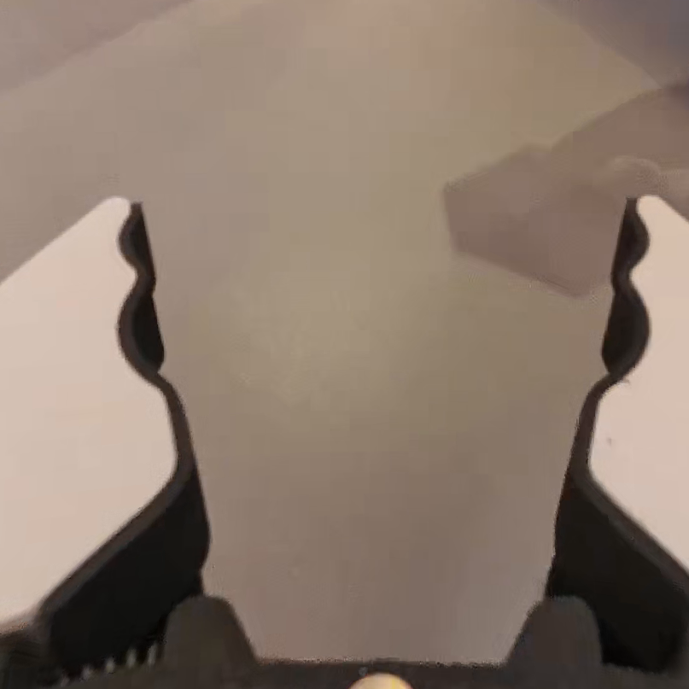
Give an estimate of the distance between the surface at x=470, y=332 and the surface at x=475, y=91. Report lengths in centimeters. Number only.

12.2

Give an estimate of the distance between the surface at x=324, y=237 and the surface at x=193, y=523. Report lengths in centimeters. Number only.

19.4

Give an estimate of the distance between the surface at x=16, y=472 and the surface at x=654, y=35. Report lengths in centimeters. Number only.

35.2

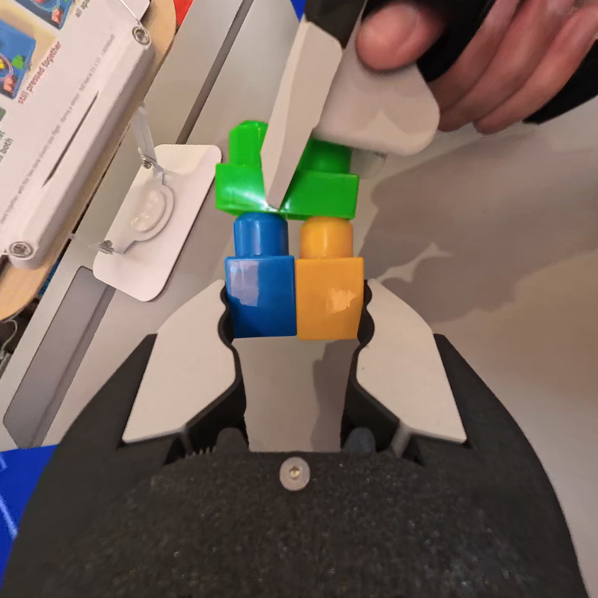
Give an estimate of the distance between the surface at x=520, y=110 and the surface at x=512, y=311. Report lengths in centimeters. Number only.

11.8

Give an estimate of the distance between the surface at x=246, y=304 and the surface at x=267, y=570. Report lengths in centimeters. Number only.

8.7

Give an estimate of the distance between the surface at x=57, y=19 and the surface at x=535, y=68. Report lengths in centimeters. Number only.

30.7

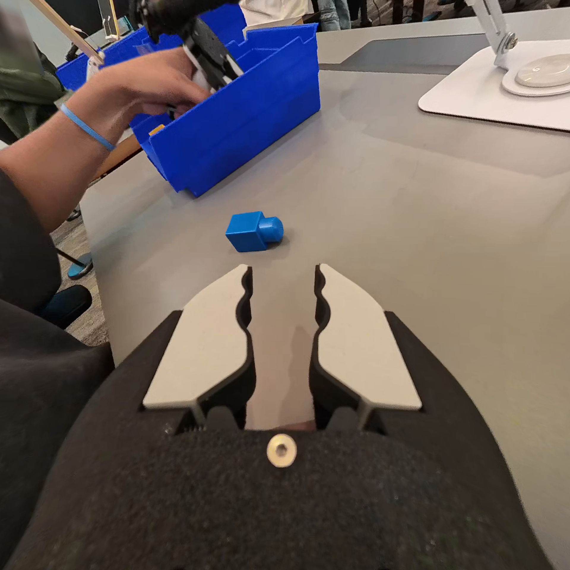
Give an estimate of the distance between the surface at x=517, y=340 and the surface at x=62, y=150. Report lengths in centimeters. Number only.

52.7

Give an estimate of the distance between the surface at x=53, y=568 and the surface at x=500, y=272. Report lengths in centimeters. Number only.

25.2

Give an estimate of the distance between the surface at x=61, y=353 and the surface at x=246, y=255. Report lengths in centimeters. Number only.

21.8

